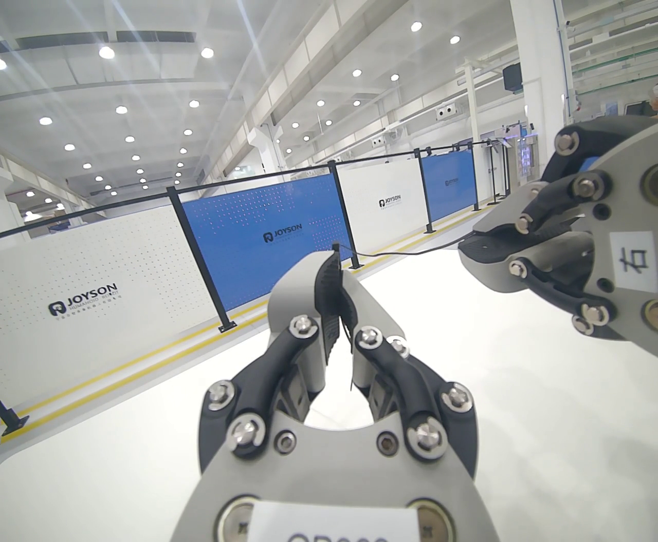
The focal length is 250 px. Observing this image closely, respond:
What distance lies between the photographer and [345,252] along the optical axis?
8.606 feet

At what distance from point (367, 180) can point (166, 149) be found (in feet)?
22.692

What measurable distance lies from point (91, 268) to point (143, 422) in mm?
1508

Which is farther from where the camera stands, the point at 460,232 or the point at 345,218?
the point at 460,232

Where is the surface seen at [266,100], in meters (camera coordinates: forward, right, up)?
(6.949, -2.031, 5.013)

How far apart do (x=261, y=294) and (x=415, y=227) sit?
205.2 cm

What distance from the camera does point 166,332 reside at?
5.329 feet

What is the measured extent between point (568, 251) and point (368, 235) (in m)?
2.676

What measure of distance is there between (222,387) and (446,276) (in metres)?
0.559

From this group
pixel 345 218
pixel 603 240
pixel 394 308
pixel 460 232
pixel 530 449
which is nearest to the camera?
pixel 603 240

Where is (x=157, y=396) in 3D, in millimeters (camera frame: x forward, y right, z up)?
(389, -295, -206)

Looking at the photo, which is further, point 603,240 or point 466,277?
point 466,277

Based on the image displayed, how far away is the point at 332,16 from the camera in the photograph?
5.333 metres

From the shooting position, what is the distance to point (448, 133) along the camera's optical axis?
6.711 meters

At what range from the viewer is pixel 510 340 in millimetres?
315

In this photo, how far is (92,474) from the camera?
263 millimetres

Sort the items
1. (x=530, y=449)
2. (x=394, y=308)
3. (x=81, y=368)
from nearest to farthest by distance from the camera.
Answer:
(x=530, y=449), (x=394, y=308), (x=81, y=368)

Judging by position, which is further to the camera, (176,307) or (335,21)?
(335,21)

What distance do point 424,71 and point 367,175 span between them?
6101mm

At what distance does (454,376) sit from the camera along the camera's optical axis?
285 mm

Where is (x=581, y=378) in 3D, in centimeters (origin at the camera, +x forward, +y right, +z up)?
(23.2, 25.3, -11.0)

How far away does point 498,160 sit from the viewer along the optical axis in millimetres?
3817

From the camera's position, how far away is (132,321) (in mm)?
1488
